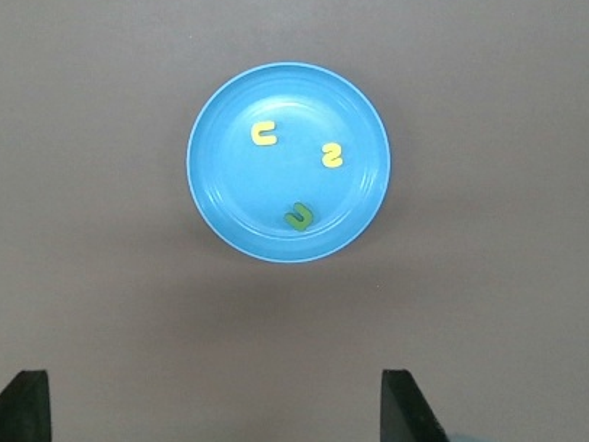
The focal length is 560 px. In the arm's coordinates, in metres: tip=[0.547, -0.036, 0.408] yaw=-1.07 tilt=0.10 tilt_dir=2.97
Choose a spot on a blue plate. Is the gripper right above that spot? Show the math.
Blue plate: pixel (287, 149)
Spot straight below the gripper: (268, 164)
Offset right in the image ≈ 0.020 m
Offset up in the image ≈ 0.014 m
Image right, in the arm's axes = (cos(yaw), sin(yaw)) = (cos(-1.07), sin(-1.07)) = (0.480, -0.877)
Image up, in the arm's axes = (-sin(yaw), cos(yaw)) = (0.877, 0.480)
Move = offset right × image right + offset up × image up = 0.020 × (0.480, -0.877) + 0.014 × (0.877, 0.480) = (0.022, -0.011) m
Target = tip + move = (0.547, -0.036) + (0.022, -0.011) = (0.569, -0.047) m
Distance to move = √(0.022² + (-0.011)²) = 0.025 m
Lined up (within 0.02 m)? 0.025 ≥ 0.02, so no
